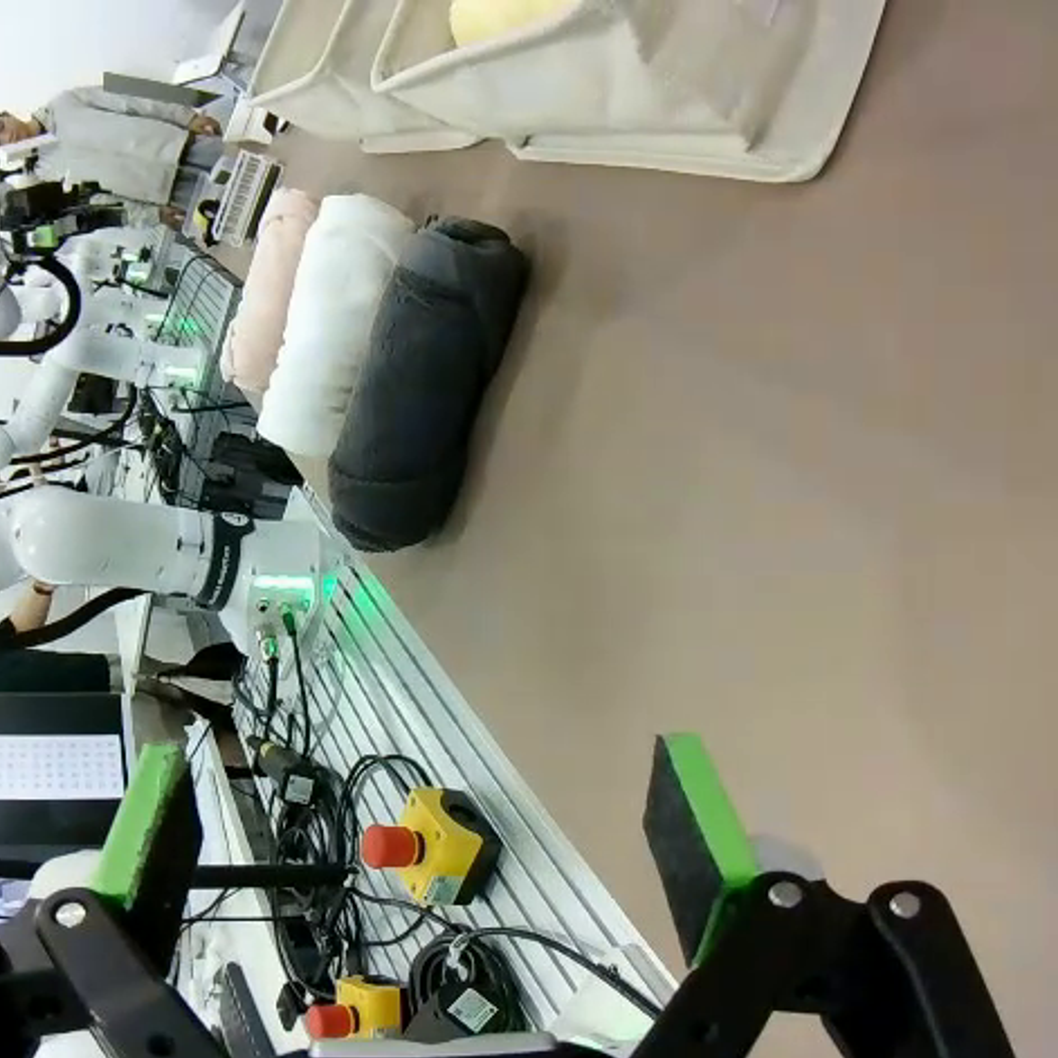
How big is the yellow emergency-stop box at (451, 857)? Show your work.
Actual size: about 9.8 cm
Edge pixels: (397, 817), (487, 884)
Size in the image = sqrt((487 - 397)^2 + (884 - 817)^2) = 112 px
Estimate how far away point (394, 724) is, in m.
0.83
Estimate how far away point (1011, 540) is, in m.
0.21
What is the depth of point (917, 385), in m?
0.25
